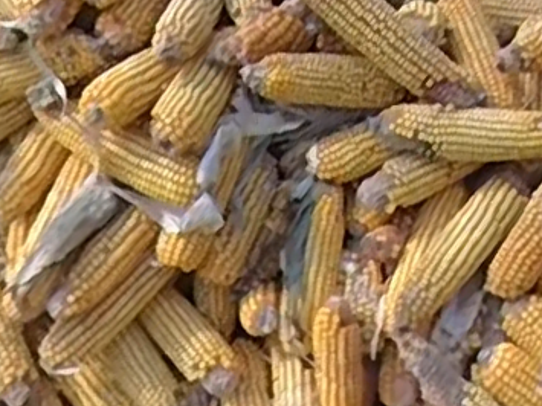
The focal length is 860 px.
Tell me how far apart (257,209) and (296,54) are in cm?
15.6

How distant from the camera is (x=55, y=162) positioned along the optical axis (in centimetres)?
83.5

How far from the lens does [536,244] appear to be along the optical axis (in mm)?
750

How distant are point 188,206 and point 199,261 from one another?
7.8 cm

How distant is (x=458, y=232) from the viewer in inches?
30.92

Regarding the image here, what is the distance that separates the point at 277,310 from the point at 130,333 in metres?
0.154

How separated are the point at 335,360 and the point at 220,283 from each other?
0.138m

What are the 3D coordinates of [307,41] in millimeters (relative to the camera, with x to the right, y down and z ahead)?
(34, -152, 810)

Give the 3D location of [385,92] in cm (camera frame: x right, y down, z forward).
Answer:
(10.9, -10.6, 81.8)

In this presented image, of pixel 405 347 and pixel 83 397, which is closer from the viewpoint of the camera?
pixel 405 347

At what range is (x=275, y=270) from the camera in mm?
856

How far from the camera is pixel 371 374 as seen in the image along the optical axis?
837 mm

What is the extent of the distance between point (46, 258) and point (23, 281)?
0.095 ft

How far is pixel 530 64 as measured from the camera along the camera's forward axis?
0.783 meters

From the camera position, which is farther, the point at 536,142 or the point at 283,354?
the point at 283,354

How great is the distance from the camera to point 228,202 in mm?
822

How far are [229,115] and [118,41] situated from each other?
0.122 meters

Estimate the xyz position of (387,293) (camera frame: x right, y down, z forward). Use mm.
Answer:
(111, 86, 824)

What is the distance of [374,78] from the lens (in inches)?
31.84

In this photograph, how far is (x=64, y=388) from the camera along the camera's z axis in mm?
883
